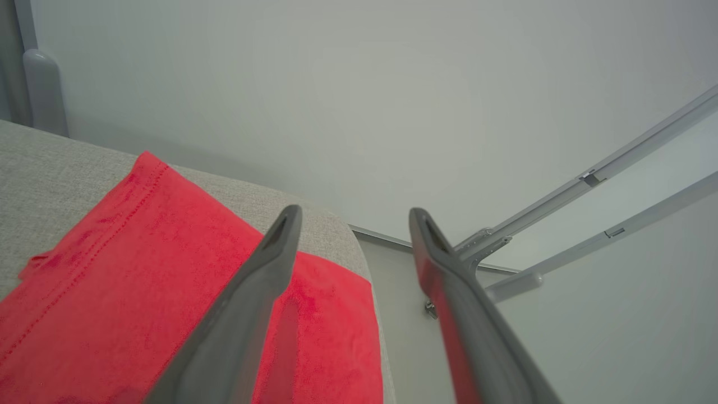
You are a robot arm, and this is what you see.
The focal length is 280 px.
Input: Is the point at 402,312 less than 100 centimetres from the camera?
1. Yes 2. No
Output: 1
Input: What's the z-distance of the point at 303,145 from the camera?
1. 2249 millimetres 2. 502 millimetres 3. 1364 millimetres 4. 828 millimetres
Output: 2
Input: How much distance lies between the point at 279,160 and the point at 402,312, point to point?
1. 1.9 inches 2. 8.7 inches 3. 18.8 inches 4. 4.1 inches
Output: 3
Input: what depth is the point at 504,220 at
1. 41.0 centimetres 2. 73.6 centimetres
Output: 2
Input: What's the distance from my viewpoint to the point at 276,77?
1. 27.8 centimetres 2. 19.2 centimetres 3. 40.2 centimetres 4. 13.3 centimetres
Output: 3
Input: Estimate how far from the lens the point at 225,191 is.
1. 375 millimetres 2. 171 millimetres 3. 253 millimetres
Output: 3
